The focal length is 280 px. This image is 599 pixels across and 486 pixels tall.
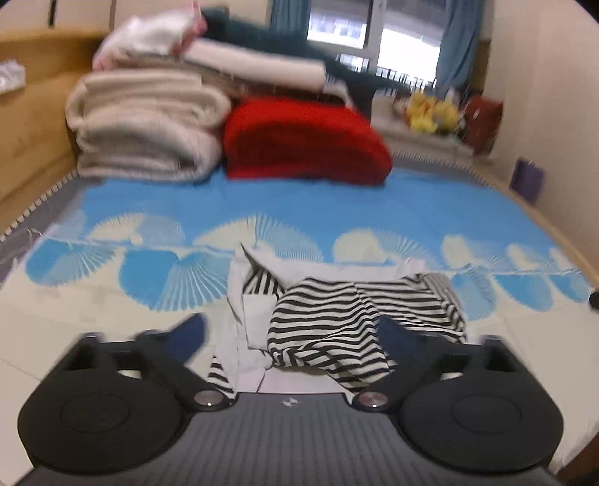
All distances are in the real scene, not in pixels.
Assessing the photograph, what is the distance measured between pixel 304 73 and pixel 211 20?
40.6 centimetres

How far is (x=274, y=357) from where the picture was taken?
0.35 metres

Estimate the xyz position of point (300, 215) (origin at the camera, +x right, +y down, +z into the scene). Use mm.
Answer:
(19, -89, 717)

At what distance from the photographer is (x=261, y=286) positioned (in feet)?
1.54

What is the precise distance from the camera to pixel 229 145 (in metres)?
0.79

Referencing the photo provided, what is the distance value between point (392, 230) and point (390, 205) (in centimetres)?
15.6

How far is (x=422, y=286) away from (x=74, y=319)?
0.63 meters

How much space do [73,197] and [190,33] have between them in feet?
2.15

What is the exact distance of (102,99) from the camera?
2.185ft

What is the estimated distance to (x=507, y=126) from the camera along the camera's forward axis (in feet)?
3.80

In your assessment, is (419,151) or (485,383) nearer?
(485,383)

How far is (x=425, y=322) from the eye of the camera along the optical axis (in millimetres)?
414

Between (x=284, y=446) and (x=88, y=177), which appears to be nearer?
(x=284, y=446)

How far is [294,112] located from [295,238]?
1.341 feet

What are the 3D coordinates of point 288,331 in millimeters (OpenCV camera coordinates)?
(-7, 117, 383)

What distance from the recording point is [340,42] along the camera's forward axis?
167.0 centimetres

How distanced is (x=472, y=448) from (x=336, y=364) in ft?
1.08

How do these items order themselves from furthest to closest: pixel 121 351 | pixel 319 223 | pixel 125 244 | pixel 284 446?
pixel 319 223 → pixel 125 244 → pixel 121 351 → pixel 284 446

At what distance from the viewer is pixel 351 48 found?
1684 millimetres

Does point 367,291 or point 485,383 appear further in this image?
point 367,291

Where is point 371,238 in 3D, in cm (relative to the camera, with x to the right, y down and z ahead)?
(19.2, -2.6, 66.3)

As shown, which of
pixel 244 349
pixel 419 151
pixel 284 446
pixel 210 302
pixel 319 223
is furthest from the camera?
pixel 419 151

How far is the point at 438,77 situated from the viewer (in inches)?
60.67
